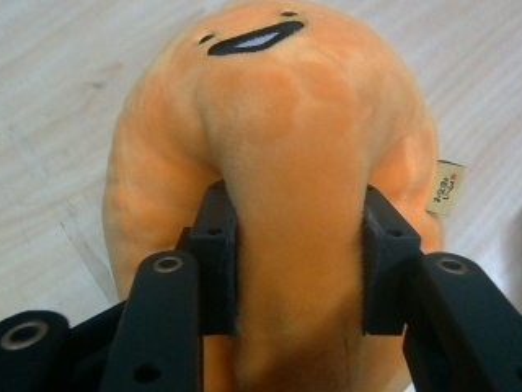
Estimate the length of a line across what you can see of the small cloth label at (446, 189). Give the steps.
Physical span ≈ 2.9 cm
Opposite edges: (440, 214), (453, 161)
Apparent span = √((453 − 440)² + (214 − 161)²) = 55 px
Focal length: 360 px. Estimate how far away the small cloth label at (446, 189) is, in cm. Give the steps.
Depth = focal length × physical span ÷ apparent span = 360 × 2.9 ÷ 55 = 19.0 cm
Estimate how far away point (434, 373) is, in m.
0.066
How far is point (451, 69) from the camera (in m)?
0.216
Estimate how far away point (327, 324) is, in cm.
8.2
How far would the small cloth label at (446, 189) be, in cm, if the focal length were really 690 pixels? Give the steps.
Depth = focal length × physical span ÷ apparent span = 690 × 2.9 ÷ 55 = 36.4 cm
